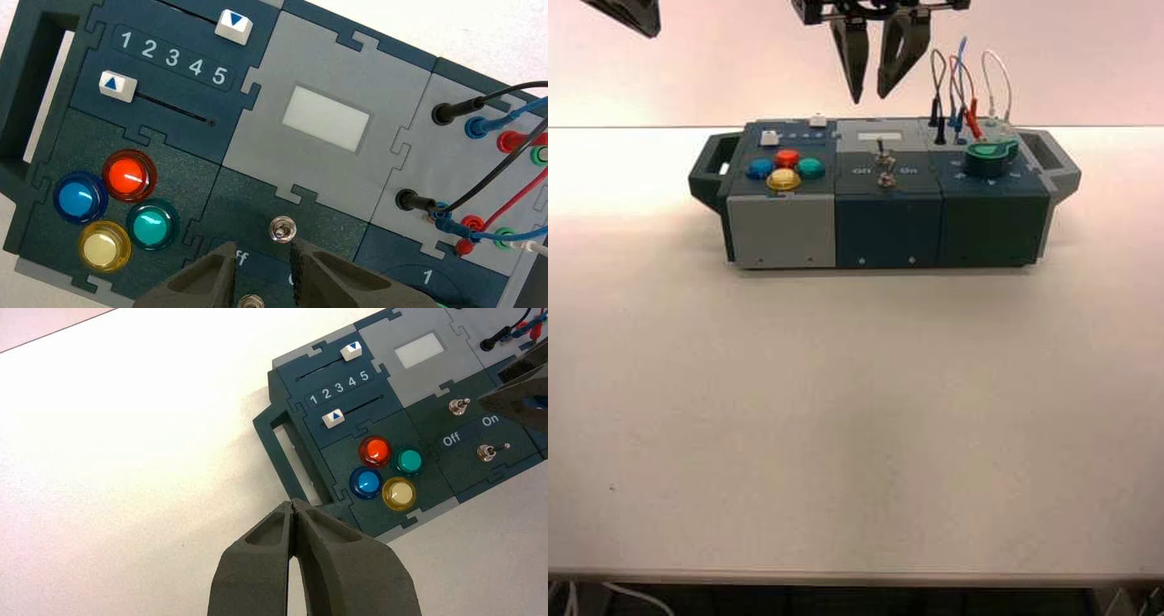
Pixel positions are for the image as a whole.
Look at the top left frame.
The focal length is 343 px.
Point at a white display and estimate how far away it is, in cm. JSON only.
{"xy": [326, 118], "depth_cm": 21.0}
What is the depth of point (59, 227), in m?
0.21
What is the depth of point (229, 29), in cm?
19.2
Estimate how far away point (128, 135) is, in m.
0.21
